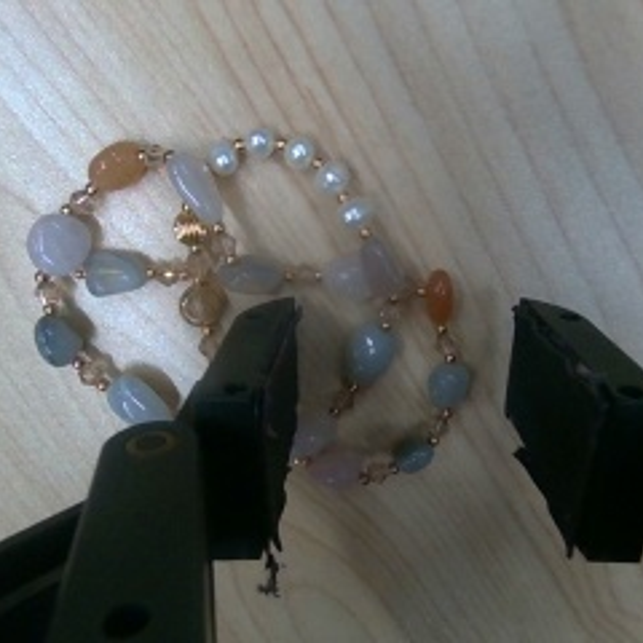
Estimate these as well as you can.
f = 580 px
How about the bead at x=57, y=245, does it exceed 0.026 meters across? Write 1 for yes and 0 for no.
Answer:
0
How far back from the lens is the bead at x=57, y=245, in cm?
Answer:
The bead at x=57, y=245 sits about 10.5 centimeters away.
